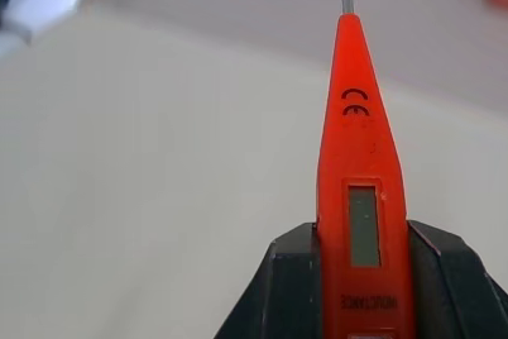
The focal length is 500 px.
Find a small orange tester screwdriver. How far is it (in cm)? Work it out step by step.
Position in the image: (356, 249)
Endpoints: (319, 238), (407, 235)
Size in pixels = √((407 - 319)² + (238 - 235)²) = 88 px
Physical size ≈ 1.5 cm
Distance = focal length × physical size / size in pixels = 500 × 1.5 / 88 = 8.5 cm
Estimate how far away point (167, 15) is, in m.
0.269
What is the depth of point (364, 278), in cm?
7.8
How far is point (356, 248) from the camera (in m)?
0.081
